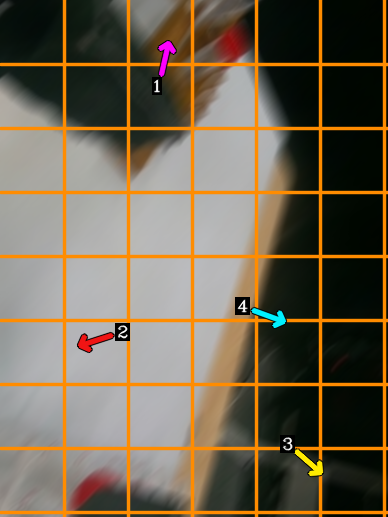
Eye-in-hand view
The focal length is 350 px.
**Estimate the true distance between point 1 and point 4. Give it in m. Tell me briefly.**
Somewhere around 1.45 meters.

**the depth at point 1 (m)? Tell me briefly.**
That's 0.39 meters.

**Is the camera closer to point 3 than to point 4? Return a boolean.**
true

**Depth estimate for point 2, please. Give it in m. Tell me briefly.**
The camera is 0.29 meters from point 2.

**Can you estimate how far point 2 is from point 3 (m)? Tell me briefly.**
Roughly 1.50 meters in a straight line.

